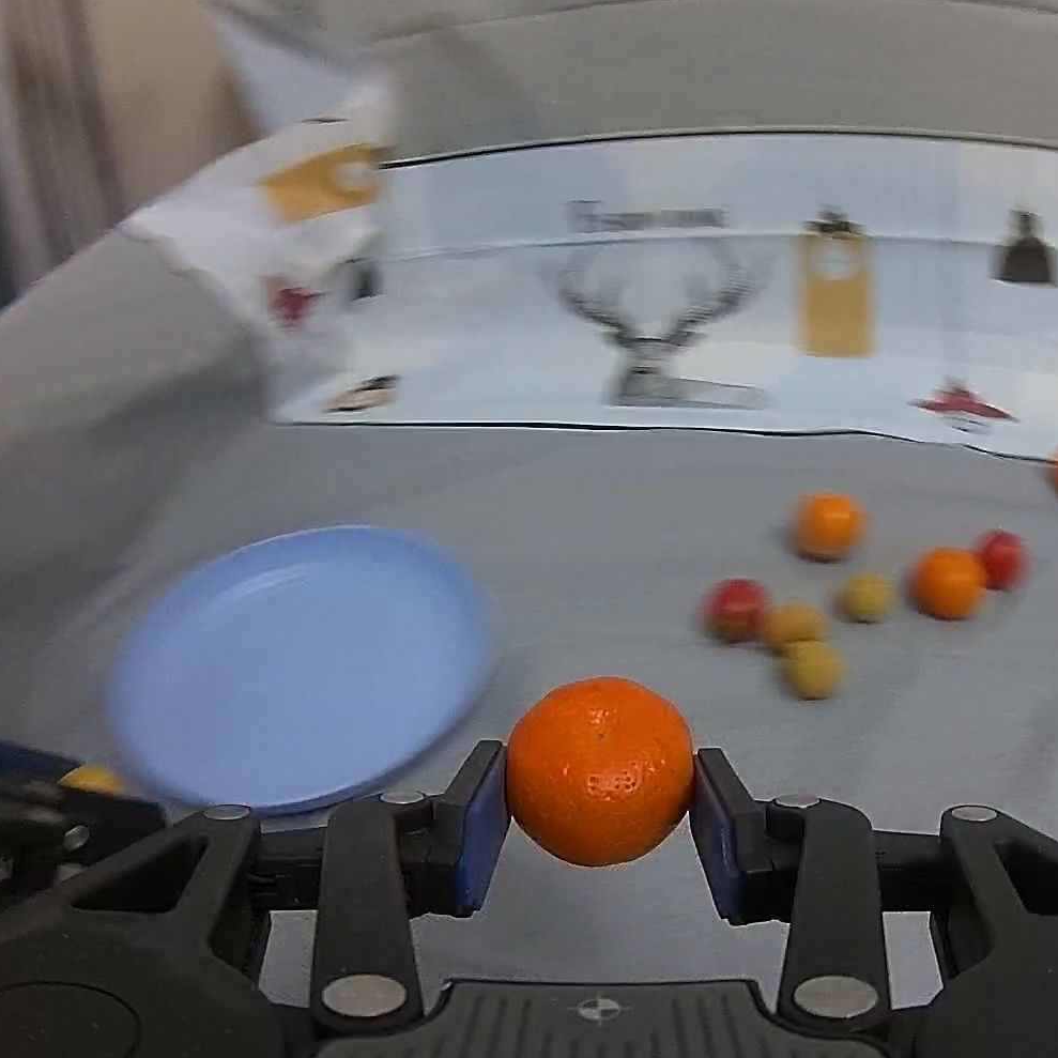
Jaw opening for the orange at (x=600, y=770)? 3.1 cm
